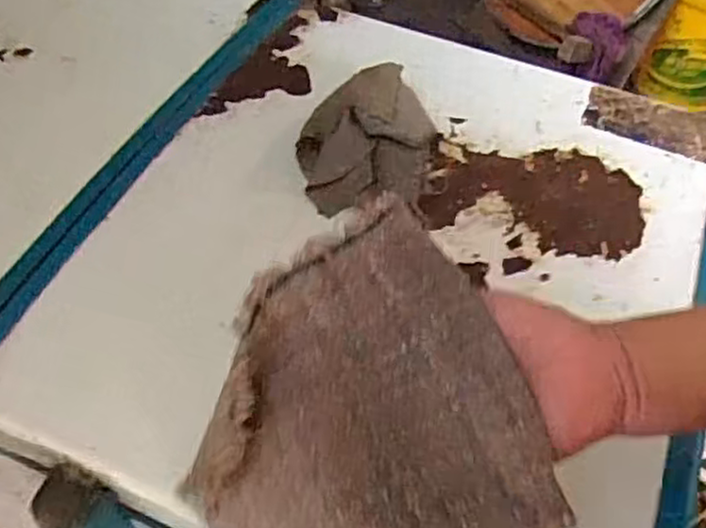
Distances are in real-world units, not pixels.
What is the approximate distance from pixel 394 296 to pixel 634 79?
1715 mm

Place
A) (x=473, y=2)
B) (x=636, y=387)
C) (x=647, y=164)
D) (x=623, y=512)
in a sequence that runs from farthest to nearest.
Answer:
(x=473, y=2) → (x=647, y=164) → (x=623, y=512) → (x=636, y=387)

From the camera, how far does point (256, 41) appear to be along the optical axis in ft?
2.479

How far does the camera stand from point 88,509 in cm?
49.4

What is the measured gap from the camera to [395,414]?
34.5cm

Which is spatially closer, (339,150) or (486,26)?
(339,150)

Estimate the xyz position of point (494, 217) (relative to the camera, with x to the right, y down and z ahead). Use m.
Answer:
(0.119, -0.040, 0.616)

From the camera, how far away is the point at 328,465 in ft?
1.092

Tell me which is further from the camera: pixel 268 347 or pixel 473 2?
pixel 473 2

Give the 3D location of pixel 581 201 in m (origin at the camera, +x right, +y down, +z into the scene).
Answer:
(0.199, -0.055, 0.634)

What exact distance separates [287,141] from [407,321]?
0.331 m

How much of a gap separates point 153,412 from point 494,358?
25.9 cm

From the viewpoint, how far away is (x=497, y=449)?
0.326 m

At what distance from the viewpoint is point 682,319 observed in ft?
1.244

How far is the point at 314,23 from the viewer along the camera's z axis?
31.31 inches

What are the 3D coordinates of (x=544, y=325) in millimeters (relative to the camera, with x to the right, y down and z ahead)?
(100, 32, 379)

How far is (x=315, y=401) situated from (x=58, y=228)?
360 mm

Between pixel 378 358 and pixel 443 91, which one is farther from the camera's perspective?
pixel 443 91

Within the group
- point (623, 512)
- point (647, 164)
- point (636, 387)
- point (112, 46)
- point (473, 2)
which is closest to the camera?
point (636, 387)

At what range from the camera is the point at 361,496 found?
12.53 inches

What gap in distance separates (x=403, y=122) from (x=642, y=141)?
23.6cm

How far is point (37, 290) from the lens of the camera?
578 mm

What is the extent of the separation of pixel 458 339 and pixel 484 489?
77mm
